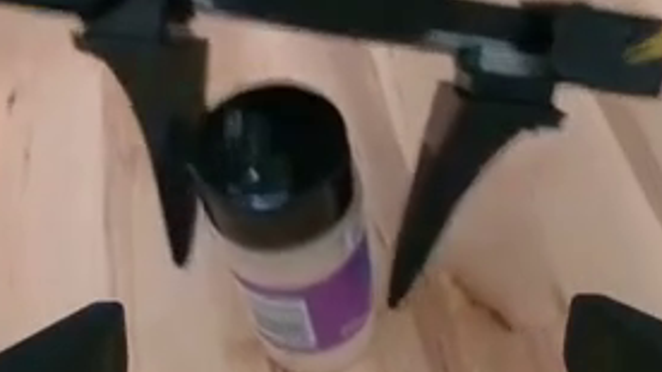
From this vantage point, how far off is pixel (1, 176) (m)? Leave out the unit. 0.363
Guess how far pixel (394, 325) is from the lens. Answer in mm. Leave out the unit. 297
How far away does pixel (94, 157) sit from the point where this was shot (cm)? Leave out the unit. 36.3
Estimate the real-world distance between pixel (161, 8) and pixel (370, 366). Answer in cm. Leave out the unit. 15.2
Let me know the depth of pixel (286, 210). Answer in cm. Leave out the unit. 20.3
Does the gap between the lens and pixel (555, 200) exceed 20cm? yes
